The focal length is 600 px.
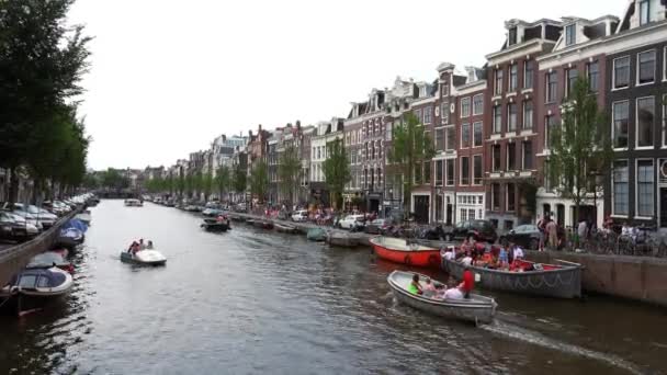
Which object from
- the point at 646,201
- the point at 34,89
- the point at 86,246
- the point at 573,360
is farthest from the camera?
the point at 86,246

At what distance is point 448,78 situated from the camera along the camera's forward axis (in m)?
65.1

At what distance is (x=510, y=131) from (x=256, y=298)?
34377 millimetres

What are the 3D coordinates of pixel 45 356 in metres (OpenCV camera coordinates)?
(-9.09, 5.35, 19.03)

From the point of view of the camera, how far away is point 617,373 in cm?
1773

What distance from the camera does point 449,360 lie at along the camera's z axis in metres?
19.0

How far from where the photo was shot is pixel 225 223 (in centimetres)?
7662

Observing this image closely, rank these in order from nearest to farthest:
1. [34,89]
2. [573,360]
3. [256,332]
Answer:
[573,360] < [256,332] < [34,89]

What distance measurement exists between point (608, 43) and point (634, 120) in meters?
6.17

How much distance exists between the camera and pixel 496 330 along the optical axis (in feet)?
73.7

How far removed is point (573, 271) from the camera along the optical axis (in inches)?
1115

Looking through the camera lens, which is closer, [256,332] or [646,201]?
[256,332]

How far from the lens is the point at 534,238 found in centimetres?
3747

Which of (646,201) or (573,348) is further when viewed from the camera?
(646,201)

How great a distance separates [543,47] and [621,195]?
16.1 meters

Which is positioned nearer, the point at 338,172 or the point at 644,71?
the point at 644,71

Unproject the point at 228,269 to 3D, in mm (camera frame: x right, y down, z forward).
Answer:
(-6907, 5388, 39750)

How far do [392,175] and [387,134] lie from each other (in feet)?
51.1

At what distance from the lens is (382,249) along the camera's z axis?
147 feet

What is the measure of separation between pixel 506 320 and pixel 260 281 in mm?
15191

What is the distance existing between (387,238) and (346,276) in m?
12.0

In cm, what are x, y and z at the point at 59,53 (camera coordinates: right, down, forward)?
(-1429, -702, 3148)

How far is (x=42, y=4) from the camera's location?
30.2 metres
